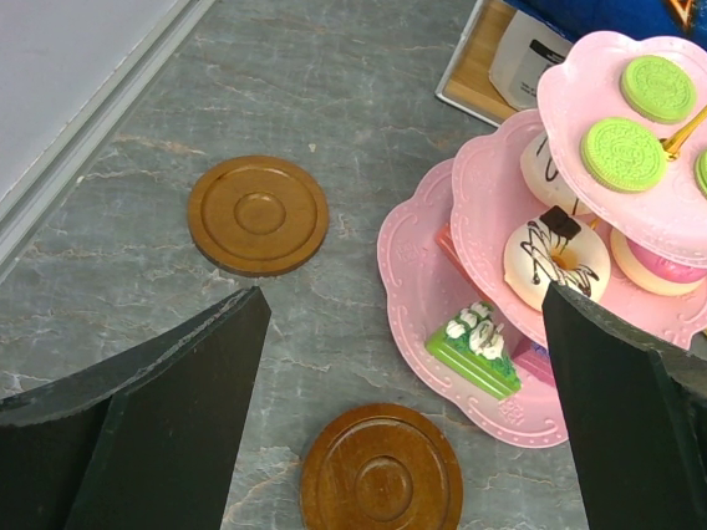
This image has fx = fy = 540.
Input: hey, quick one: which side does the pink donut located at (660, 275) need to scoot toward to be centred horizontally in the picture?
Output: Left
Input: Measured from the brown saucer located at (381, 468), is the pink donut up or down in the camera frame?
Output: Up
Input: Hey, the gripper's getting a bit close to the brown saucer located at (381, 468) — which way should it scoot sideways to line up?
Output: Left
